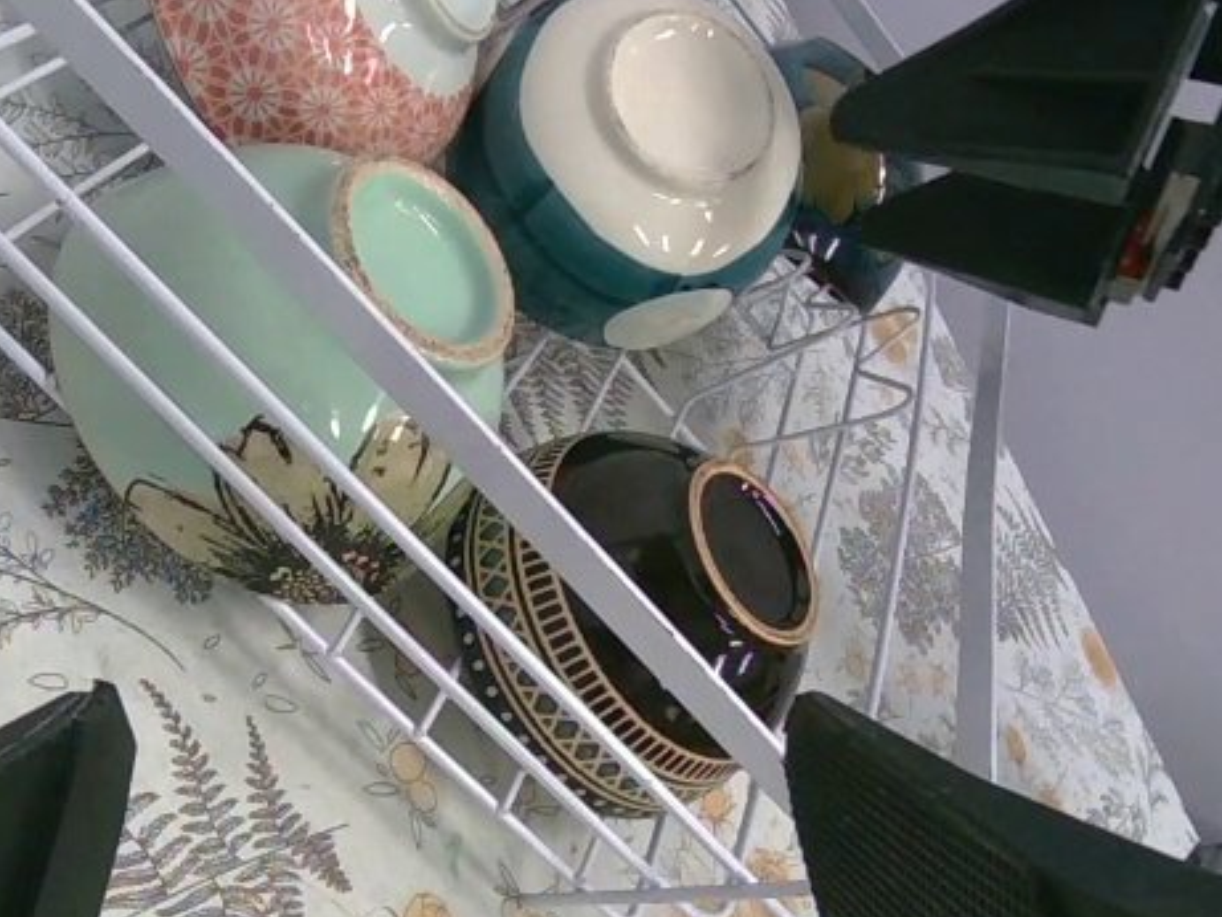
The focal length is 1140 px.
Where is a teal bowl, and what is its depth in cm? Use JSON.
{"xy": [626, 149], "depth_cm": 32.4}
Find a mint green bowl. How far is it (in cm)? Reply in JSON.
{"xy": [385, 215], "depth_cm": 25.2}
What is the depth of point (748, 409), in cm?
52.2
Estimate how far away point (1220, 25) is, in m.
0.280
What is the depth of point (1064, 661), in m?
0.665
